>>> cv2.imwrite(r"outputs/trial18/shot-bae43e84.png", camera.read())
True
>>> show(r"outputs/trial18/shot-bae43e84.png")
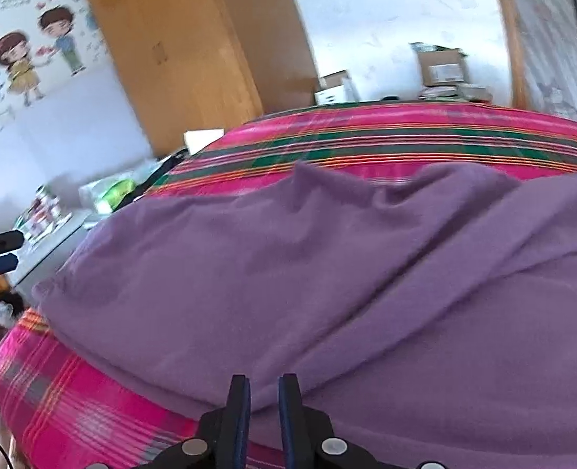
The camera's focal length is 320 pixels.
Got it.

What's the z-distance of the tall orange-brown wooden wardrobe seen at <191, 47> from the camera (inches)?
44.4

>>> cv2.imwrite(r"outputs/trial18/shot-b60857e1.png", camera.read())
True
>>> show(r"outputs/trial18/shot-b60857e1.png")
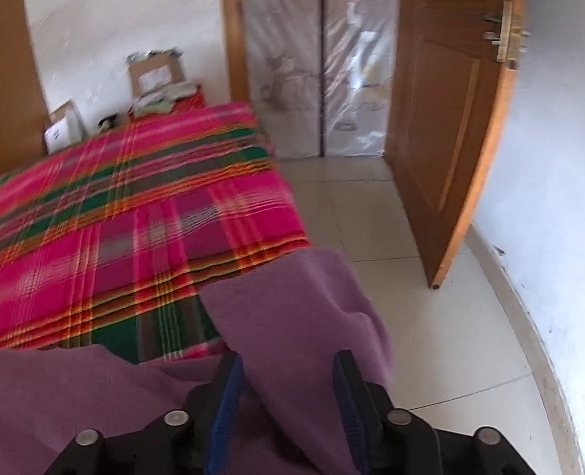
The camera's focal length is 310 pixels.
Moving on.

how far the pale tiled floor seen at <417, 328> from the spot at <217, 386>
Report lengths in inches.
38.4

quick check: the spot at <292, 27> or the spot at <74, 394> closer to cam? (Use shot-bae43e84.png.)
spot at <74, 394>

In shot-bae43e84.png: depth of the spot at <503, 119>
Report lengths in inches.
17.0

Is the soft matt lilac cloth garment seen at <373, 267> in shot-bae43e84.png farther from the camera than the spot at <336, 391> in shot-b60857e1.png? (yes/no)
yes

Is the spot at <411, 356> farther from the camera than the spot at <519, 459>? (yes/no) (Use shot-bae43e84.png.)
yes

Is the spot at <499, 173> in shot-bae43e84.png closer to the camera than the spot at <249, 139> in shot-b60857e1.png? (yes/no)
yes

